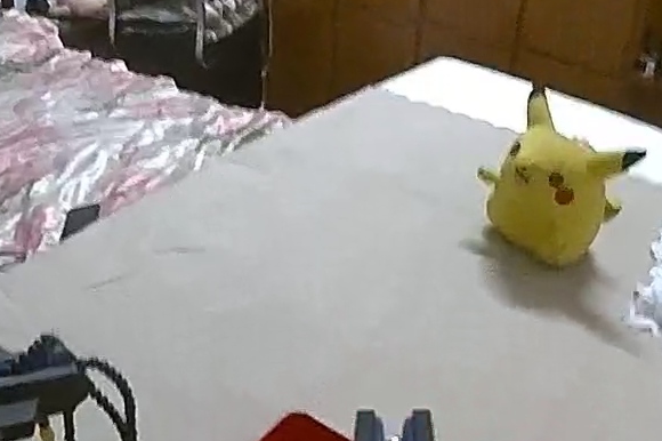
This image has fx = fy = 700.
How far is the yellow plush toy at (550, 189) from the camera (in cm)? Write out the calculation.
Actual size ≈ 13.3 cm
Edges: (515, 245), (581, 140)
Size in the image = √((581 − 515)² + (245 − 140)²) = 124 px
Depth = focal length × actual size ÷ size in the image = 700 × 13.3 ÷ 124 = 75.1 cm
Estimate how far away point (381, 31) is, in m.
2.43
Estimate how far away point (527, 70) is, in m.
2.21
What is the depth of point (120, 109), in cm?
174.3
